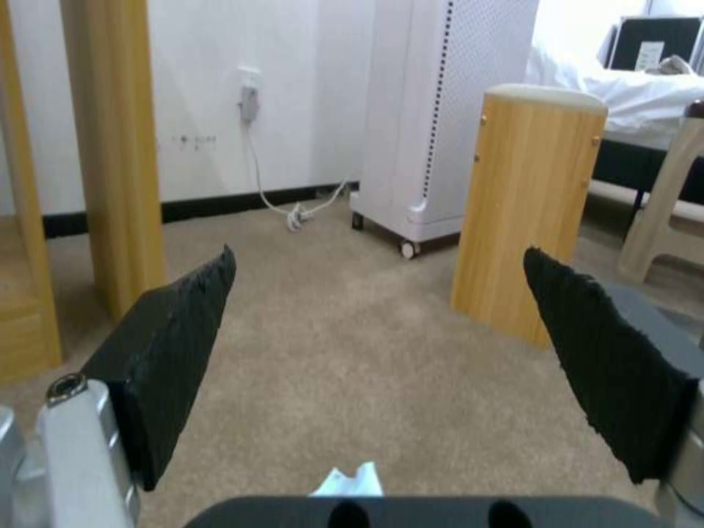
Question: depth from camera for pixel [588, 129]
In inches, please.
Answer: 23.0 inches

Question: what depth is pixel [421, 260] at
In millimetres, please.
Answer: 956 millimetres

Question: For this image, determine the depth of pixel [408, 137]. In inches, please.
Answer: 35.8 inches

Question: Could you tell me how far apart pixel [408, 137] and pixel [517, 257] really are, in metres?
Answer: 0.371 metres

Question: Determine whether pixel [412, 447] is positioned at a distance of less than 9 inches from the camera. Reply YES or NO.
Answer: NO

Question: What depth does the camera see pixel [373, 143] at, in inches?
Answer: 39.4 inches

